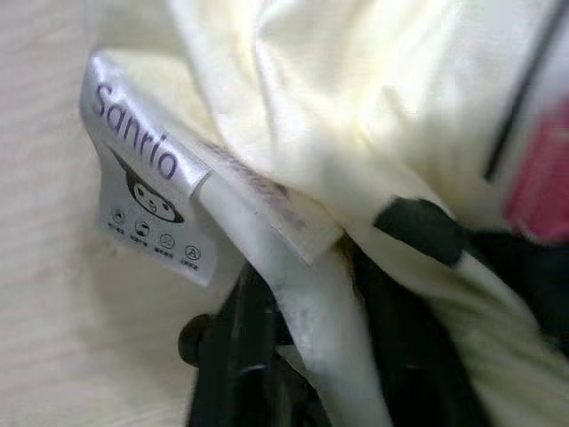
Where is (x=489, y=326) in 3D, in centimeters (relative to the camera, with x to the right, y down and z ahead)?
(3.8, 2.3, 6.8)

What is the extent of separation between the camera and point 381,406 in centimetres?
6.3

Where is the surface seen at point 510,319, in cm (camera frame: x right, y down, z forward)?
(4.2, 2.1, 6.6)

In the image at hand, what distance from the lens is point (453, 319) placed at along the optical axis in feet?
0.229

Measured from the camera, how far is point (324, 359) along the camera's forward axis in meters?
0.066

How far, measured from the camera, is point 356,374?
0.213 ft

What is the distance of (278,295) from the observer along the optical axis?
0.227ft

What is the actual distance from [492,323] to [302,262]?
1.48 inches

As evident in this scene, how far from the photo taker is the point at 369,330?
6.9 centimetres

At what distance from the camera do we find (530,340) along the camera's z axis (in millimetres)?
65

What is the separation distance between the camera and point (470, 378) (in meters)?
0.065
